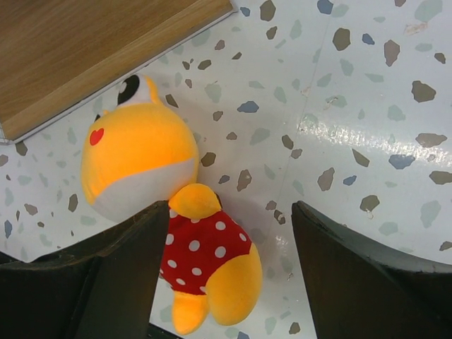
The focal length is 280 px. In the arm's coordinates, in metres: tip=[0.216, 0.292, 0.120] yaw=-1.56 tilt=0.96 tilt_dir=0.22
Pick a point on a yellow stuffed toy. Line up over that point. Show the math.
Yellow stuffed toy: pixel (140, 159)
Spot straight below the gripper: (263, 200)
Error right in the picture ≈ -0.068 m
Error up in the picture ≈ 0.029 m
Picture right, in the arm's axes = (cos(yaw), sin(yaw)) = (cos(-1.56), sin(-1.56)) = (0.011, -1.000)
Picture up, in the arm's axes = (-sin(yaw), cos(yaw)) = (1.000, 0.011)
Move = error right × picture right + error up × picture up = -0.068 × (0.011, -1.000) + 0.029 × (1.000, 0.011) = (0.028, 0.068) m
Target = tip + move = (0.216, 0.292) + (0.028, 0.068) = (0.244, 0.360) m
Distance to move = √(0.028² + 0.068²) = 0.074 m
Lined up before moving (within 0.02 m)? 0.074 ≥ 0.02, so no
